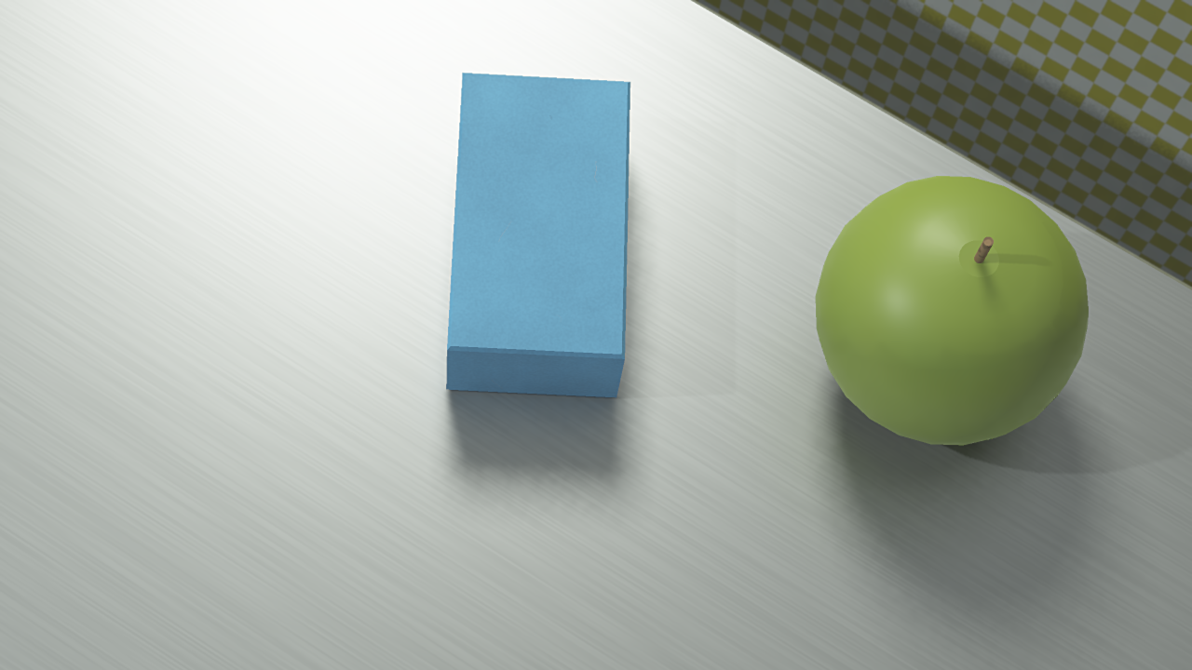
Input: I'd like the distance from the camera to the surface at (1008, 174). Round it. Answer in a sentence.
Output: The camera is separated from the surface at (1008, 174) by 114 cm.
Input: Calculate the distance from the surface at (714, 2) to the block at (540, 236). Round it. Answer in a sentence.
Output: The distance from the surface at (714, 2) to the block at (540, 236) is 61 cm.
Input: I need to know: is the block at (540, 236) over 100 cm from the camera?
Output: no
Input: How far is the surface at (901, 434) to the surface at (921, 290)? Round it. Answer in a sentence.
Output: The surface at (901, 434) and the surface at (921, 290) sit about 4 cm from each other.
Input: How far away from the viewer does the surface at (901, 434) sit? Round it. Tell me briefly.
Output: The camera depth at the surface at (901, 434) is 57 cm.
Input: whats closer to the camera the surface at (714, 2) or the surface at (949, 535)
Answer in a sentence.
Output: The surface at (714, 2) and the surface at (949, 535) differ in depth, and the closer of them is the surface at (949, 535).
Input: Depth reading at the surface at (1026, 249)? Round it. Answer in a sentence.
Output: In camera coordinates, the surface at (1026, 249) has a depth of 55 cm.
